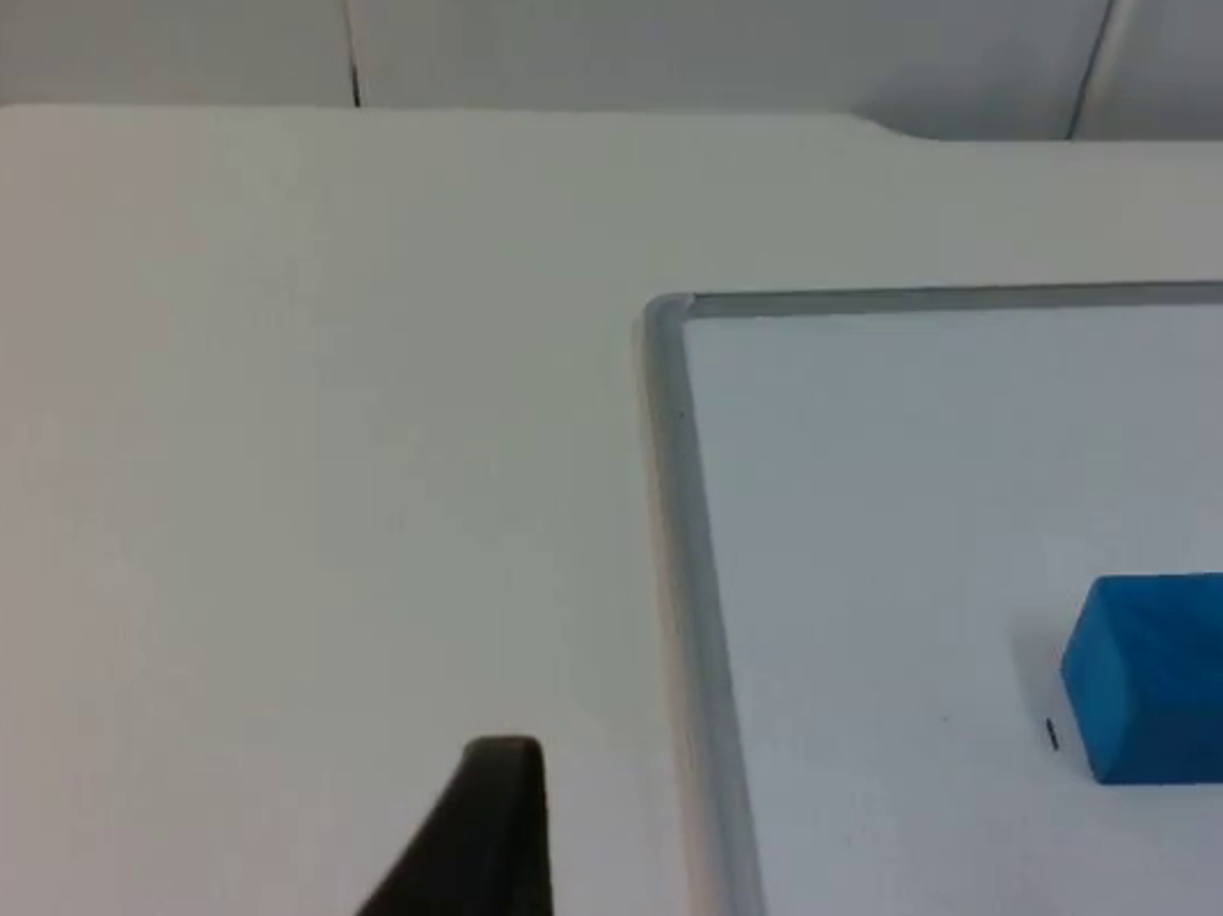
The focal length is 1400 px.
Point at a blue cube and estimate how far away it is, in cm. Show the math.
Location: (1171, 665)
Edges: (1172, 576), (1179, 782)
Size in pixels = √((1179 - 1172)² + (782 - 576)²) = 206 px
True size ≈ 6.7 cm
Distance from the camera = focal length × true size / size in pixels = 1400 × 6.7 / 206 = 45.5 cm
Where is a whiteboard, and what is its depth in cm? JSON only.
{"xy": [905, 475], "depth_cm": 56.2}
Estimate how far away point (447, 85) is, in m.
0.749
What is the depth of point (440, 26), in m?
0.726
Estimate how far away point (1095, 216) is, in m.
0.694
